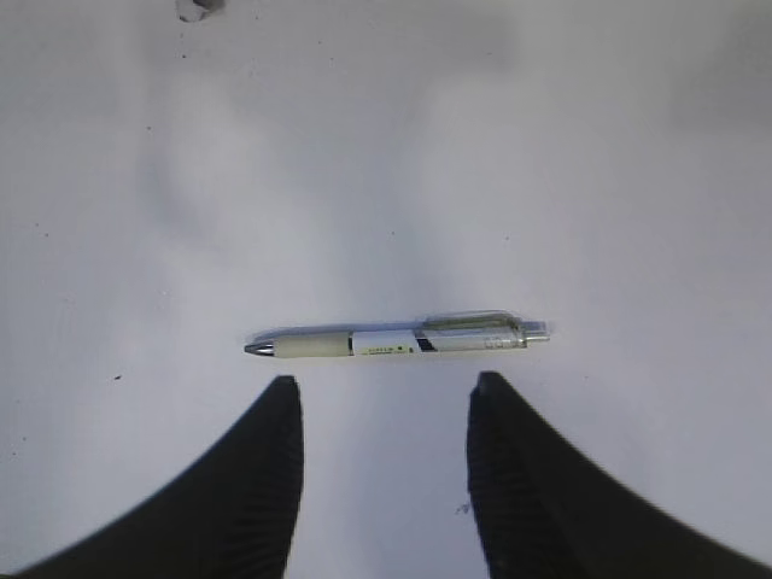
Check whether the pen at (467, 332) sits less than 0.23 metres away from the jaw tips. Write 1 for yes and 0 for no.
Answer: 1
